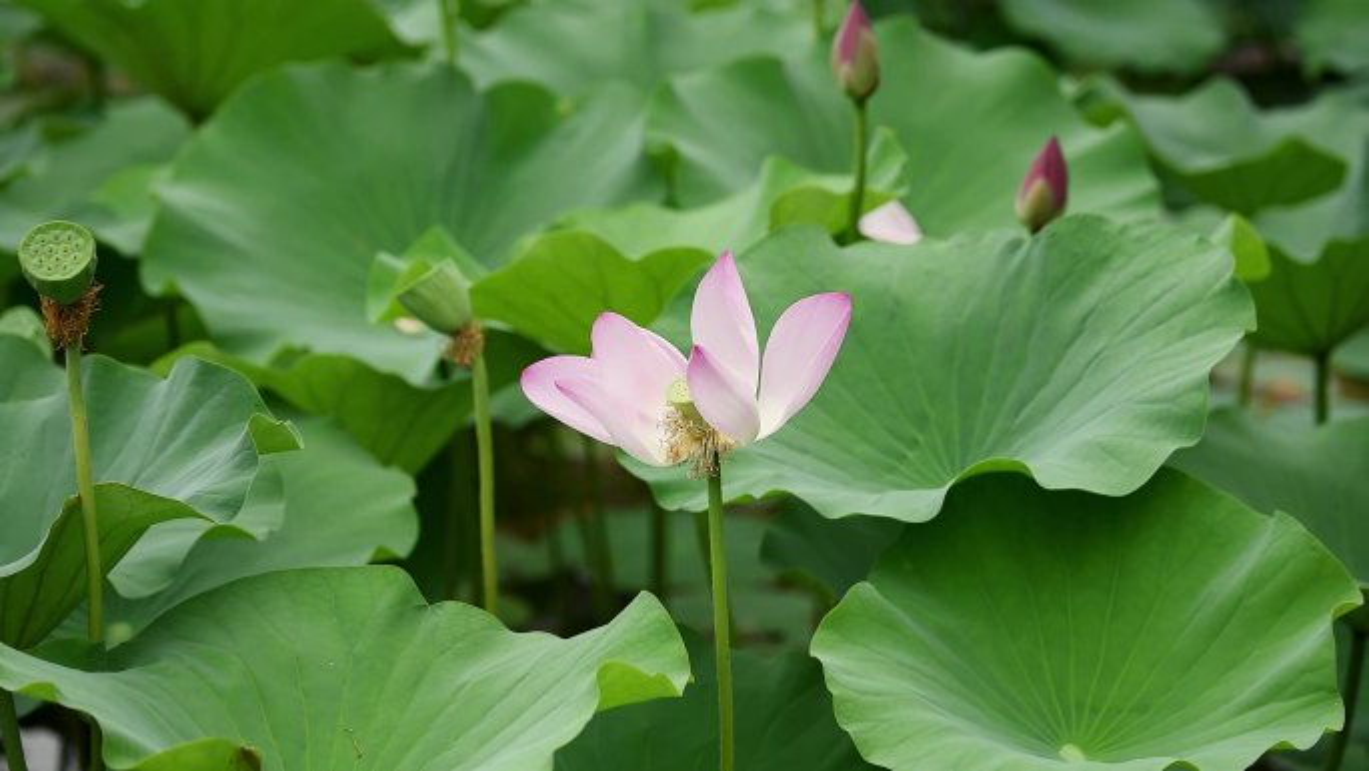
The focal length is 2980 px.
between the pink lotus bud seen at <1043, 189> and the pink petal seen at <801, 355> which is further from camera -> the pink lotus bud
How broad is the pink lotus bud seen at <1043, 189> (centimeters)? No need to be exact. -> 4 cm
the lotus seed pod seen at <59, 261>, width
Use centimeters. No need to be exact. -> 5 cm
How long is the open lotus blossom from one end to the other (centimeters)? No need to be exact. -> 19 cm
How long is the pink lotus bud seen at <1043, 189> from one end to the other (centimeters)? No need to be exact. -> 8 cm
